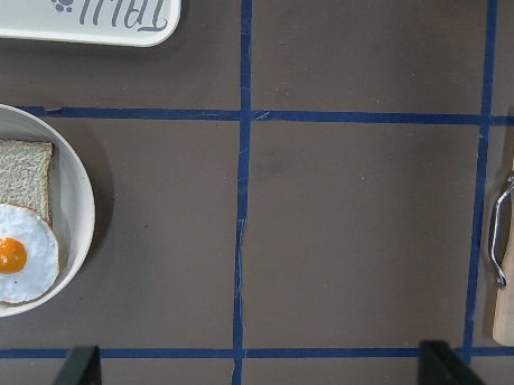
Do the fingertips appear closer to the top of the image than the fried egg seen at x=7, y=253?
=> no
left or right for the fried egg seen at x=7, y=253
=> left
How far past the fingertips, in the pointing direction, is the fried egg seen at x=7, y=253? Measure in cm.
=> 30.7 cm
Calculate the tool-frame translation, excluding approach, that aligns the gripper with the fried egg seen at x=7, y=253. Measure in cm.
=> 20.3 cm left; 5.5 cm down
